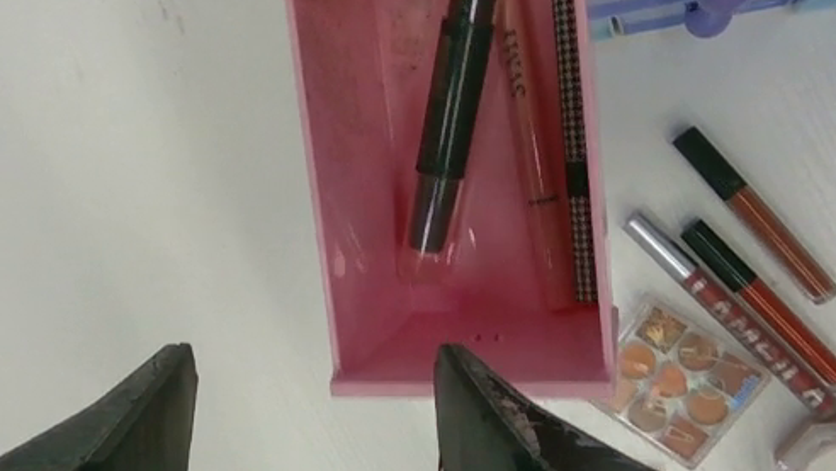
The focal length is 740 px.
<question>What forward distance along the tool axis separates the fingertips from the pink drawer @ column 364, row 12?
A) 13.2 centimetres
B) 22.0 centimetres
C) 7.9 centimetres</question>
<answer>A) 13.2 centimetres</answer>
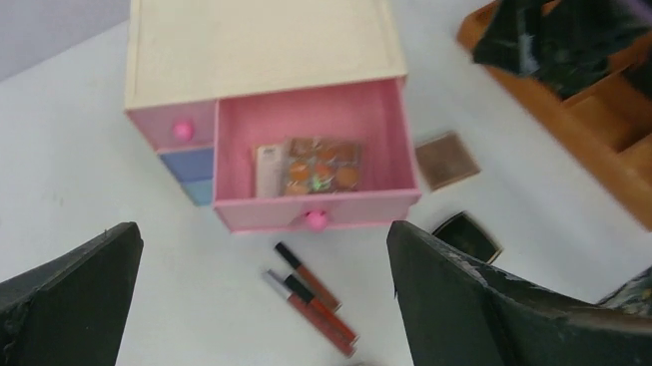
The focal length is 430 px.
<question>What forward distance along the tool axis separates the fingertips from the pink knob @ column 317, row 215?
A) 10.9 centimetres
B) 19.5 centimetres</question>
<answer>A) 10.9 centimetres</answer>
